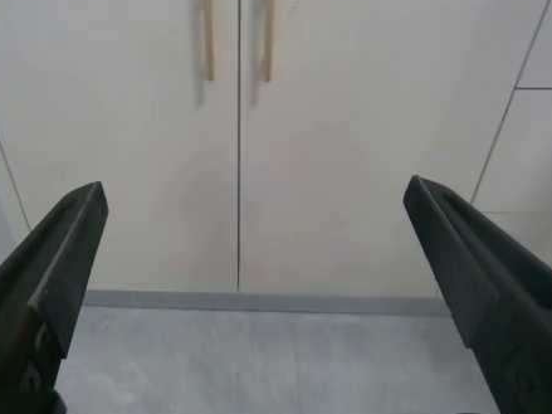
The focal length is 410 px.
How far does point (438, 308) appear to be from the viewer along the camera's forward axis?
3.195ft

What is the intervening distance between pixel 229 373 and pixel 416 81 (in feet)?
2.15

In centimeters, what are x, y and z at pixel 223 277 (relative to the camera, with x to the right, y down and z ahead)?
(-11.0, 14.4, 83.6)

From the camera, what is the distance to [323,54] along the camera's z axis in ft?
1.94

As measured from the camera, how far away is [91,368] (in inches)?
32.66

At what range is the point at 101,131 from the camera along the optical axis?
635 millimetres

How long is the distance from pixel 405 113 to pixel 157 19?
1.274 feet

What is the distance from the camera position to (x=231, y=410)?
0.79m

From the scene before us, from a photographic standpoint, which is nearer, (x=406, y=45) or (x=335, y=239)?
(x=406, y=45)

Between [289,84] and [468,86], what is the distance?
0.26 metres

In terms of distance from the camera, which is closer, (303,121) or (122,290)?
(303,121)

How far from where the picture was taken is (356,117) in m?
0.65

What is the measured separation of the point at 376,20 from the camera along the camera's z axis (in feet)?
1.87

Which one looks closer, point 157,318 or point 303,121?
point 303,121

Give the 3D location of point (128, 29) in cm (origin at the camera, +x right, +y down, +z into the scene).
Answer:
(-20.5, -24.7, 55.2)

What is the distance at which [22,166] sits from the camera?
26.05 inches

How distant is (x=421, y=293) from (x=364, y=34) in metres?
0.55

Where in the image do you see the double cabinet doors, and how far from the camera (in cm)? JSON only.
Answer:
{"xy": [239, 131], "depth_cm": 65.1}
